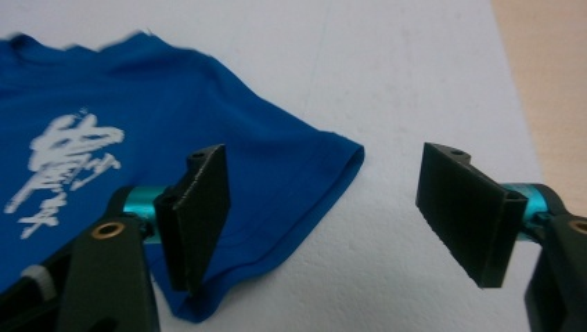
I'd like the distance from the camera to the spot at 357,137. [inches] Roughly is fine. Answer in JSON. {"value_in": 7}
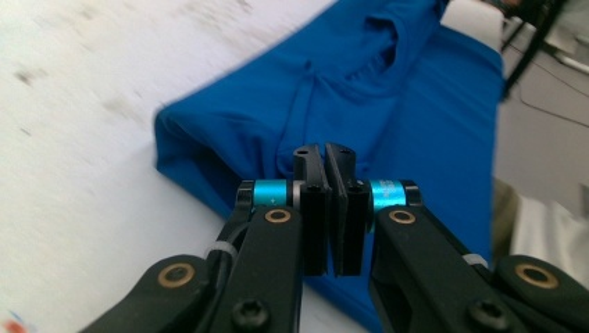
I'd like the distance from the camera to the spot at 184,63. [inches] Roughly is fine. Answer in JSON. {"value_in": 8}
